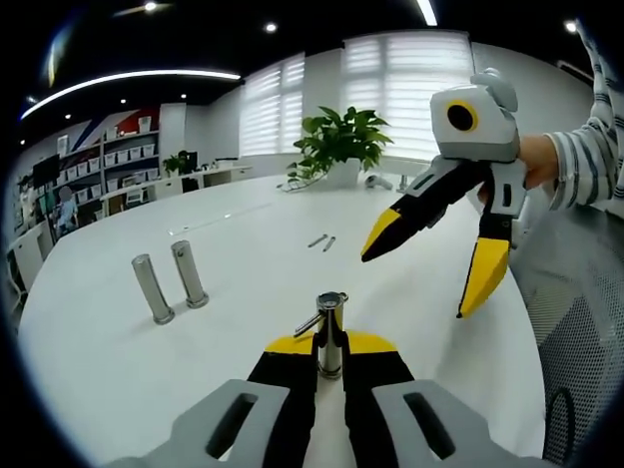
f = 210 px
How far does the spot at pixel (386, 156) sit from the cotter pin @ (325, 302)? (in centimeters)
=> 255.4
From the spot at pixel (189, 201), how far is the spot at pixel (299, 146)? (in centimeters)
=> 49.0
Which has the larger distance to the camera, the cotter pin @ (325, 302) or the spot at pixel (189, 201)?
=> spot at pixel (189, 201)
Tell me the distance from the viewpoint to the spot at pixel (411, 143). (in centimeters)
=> 208.6
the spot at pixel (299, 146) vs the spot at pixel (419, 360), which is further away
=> spot at pixel (299, 146)
